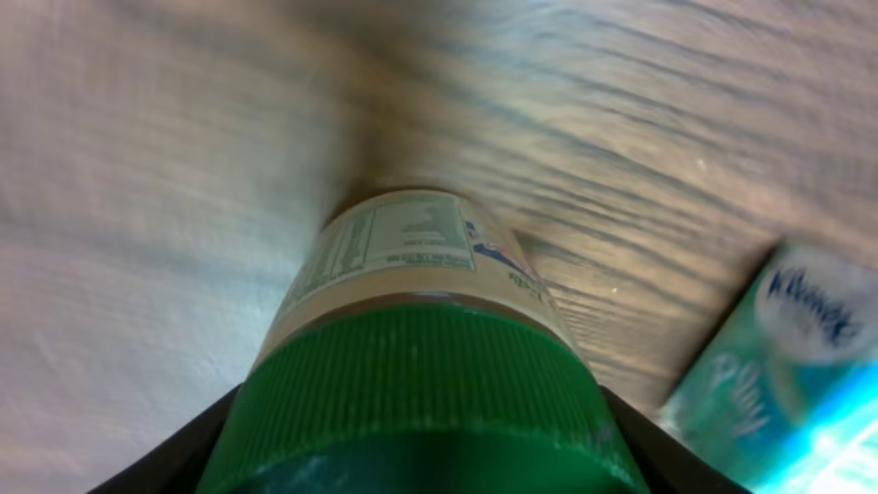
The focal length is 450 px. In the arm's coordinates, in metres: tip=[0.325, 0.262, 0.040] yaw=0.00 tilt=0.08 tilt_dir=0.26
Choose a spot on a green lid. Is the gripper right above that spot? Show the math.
Green lid: at (419, 398)
Going straight down, the gripper lands at: (424, 299)
Error right in the image ≈ -0.004 m
Error up in the image ≈ 0.031 m (measured parallel to the ground, though from here the point appears below the landing spot)
Image right, in the arm's axes = (cos(yaw), sin(yaw)) = (cos(0.00), sin(0.00)) = (1.000, 0.000)
Image up, in the arm's axes = (-sin(yaw), cos(yaw)) = (0.000, 1.000)
Move = error right × image right + error up × image up = -0.004 × (1.000, 0.000) + 0.031 × (0.000, 1.000) = (-0.004, 0.031) m
Target = tip + move = (0.325, 0.262) + (-0.004, 0.031) = (0.321, 0.293) m
Distance to move = √((-0.004)² + 0.031²) = 0.031 m
Lined up (within 0.02 m)? 0.031 ≥ 0.02, so no
